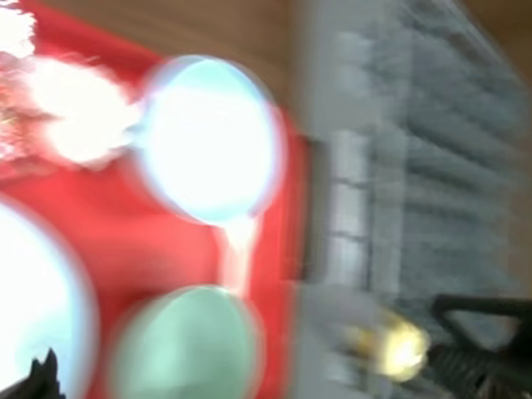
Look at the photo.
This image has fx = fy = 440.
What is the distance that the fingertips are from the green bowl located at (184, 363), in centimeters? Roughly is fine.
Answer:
27
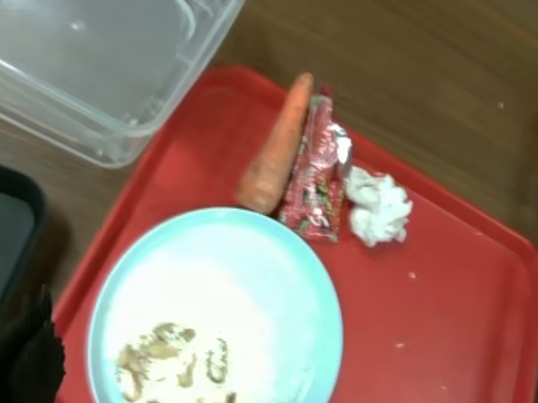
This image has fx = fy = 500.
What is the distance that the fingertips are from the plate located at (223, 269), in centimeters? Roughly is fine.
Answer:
30
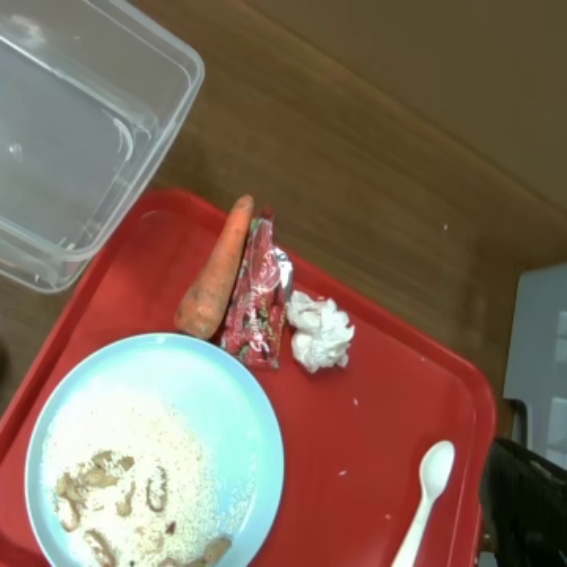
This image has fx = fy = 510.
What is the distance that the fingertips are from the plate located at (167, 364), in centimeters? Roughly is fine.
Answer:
30
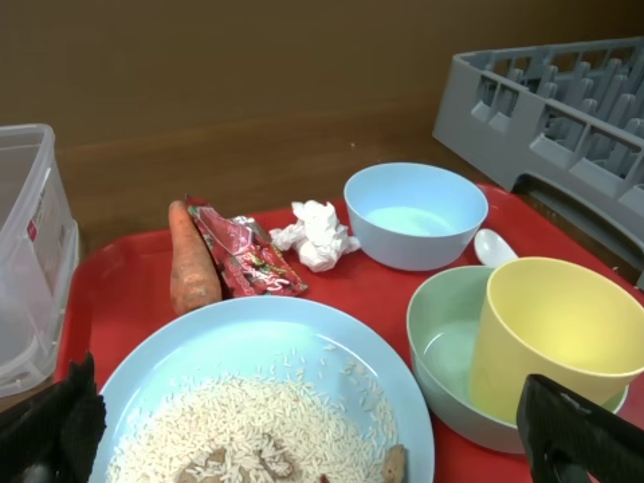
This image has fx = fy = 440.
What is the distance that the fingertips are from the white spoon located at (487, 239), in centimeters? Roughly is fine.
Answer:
32
